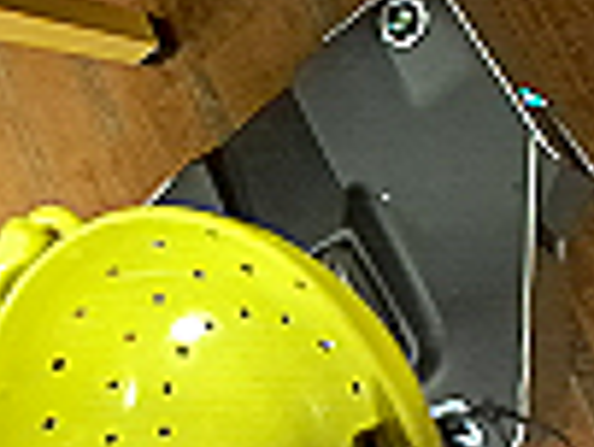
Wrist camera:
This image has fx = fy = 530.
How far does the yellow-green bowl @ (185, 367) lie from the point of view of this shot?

About 17.0 cm.

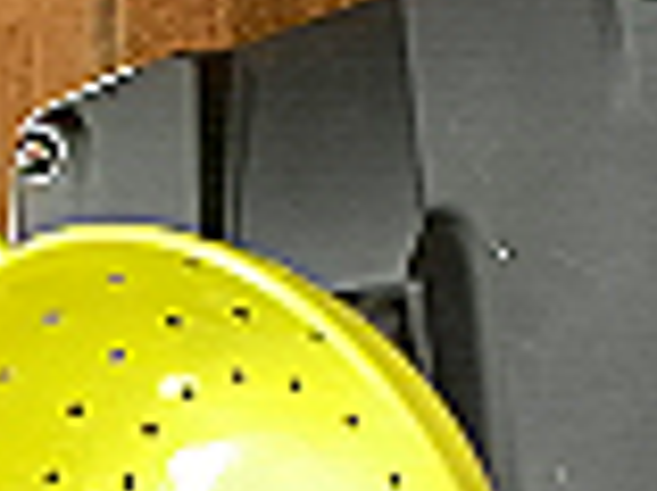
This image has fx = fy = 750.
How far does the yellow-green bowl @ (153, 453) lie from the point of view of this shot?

About 15.9 cm.

